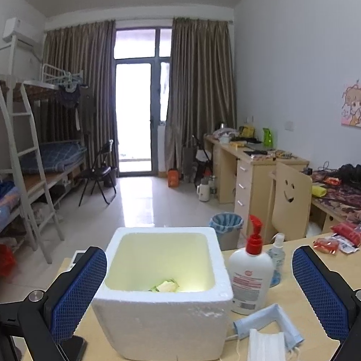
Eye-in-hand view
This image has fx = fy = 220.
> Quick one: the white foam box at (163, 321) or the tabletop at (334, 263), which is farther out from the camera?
The tabletop
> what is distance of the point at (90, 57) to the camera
306.1 cm
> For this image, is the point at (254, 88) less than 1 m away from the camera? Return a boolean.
False
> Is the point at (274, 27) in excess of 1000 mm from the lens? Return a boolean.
True
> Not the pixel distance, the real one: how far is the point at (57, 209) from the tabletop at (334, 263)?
281.7 cm
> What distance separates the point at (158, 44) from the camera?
329.7 cm
